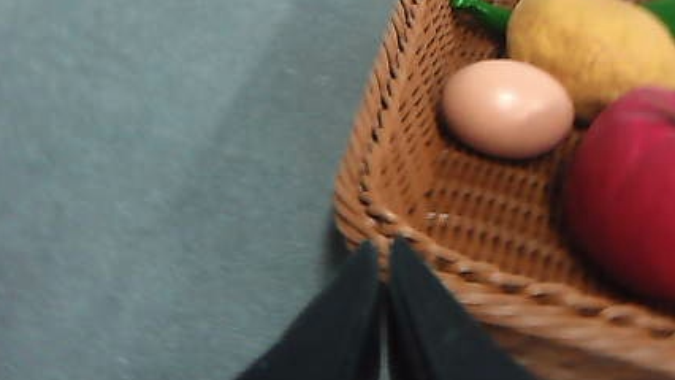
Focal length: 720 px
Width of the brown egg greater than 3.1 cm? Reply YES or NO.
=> YES
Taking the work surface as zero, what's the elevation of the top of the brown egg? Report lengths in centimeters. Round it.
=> 5 cm
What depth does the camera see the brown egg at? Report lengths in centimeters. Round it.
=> 31 cm
